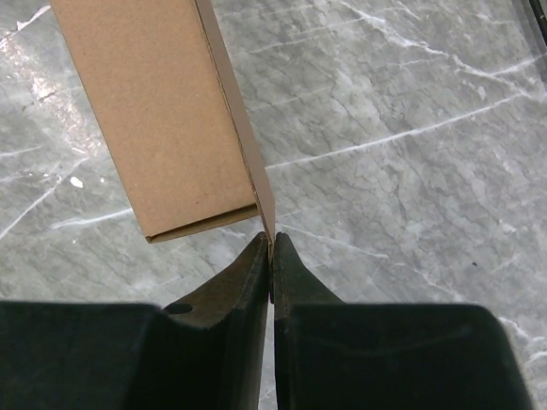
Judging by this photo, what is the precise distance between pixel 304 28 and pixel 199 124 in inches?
5.10

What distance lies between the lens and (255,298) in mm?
87

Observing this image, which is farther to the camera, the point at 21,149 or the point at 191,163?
the point at 21,149

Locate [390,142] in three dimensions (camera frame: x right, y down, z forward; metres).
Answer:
(0.080, -0.043, 0.251)

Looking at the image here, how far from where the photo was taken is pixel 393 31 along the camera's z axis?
23.6 centimetres

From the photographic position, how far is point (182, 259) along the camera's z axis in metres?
0.249

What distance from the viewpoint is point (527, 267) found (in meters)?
0.287

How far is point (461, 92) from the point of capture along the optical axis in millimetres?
250

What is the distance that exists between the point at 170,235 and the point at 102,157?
0.369 feet

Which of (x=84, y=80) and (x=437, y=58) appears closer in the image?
(x=84, y=80)

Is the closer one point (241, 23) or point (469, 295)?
point (241, 23)

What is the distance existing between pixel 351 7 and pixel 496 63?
111 millimetres

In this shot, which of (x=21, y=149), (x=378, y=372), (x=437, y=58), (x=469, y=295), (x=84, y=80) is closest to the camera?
(x=378, y=372)

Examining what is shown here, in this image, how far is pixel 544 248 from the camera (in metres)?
0.286

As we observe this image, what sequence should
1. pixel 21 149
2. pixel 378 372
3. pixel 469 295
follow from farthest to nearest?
pixel 469 295, pixel 21 149, pixel 378 372

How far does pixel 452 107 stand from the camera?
25.2 cm

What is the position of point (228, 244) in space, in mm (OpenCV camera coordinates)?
(-30, 27, 251)

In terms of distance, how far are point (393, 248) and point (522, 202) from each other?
0.109m

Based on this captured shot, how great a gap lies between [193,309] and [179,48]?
0.099 m

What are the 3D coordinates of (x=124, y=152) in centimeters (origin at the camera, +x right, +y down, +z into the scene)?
(-5.5, -2.0, 13.9)

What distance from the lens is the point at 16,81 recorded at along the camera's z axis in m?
0.214

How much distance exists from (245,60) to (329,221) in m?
0.120

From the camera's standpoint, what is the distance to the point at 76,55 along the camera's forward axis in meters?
0.131
